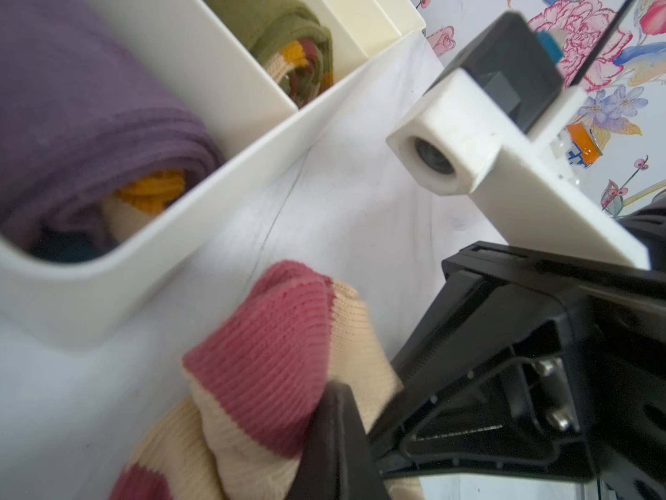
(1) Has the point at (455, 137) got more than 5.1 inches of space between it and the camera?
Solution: nope
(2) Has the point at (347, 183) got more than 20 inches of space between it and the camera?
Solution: nope
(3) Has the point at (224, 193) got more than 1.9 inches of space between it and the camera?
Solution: yep
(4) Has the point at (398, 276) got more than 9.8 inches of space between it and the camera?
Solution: nope
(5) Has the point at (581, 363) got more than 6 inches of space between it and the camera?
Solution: nope
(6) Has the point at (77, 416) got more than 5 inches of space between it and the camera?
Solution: nope
